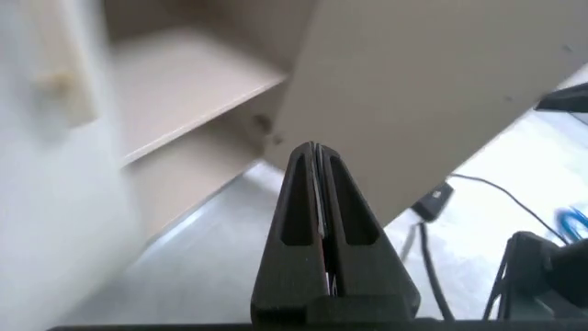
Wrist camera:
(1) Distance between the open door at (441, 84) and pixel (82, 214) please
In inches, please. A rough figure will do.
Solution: 22
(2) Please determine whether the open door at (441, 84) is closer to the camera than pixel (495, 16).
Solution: Nope
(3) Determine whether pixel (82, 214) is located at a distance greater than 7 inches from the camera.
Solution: Yep
